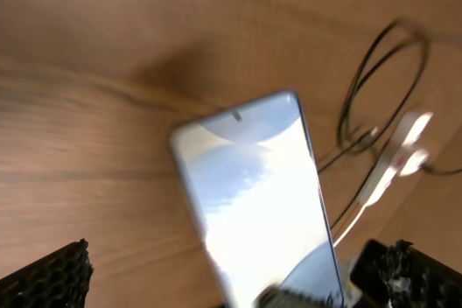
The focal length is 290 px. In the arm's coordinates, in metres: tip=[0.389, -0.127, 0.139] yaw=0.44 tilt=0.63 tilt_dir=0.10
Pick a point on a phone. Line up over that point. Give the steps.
Phone: pixel (250, 187)
Going straight down, the gripper lands at: (104, 97)
Offset right in the image ≈ 0.043 m
Offset up in the image ≈ -0.022 m
Image right, in the arm's axes = (cos(yaw), sin(yaw)) = (cos(0.44), sin(0.44)) = (0.905, 0.426)
Image up, in the arm's axes = (-sin(yaw), cos(yaw)) = (-0.426, 0.905)
Move = offset right × image right + offset up × image up = 0.043 × (0.905, 0.426) + (-0.022) × (-0.426, 0.905) = (0.048, -0.002) m
Goal = tip + move = (0.389, -0.127) + (0.048, -0.002) = (0.437, -0.129) m
Distance to move = √(0.048² + (-0.002)²) = 0.048 m
Already lined up (within 0.02 m)? 0.048 ≥ 0.02, so no
